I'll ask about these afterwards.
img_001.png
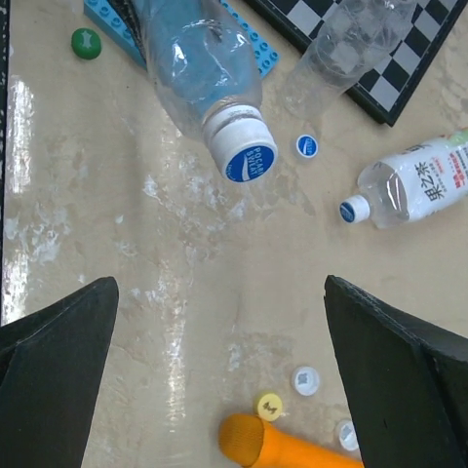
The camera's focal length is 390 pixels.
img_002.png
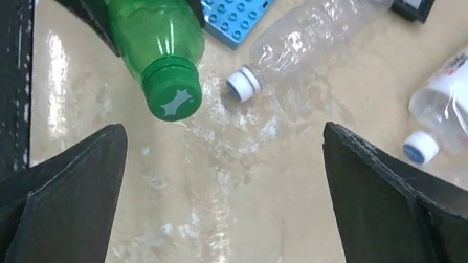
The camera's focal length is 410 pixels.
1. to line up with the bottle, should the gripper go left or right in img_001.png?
right
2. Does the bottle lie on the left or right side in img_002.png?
left
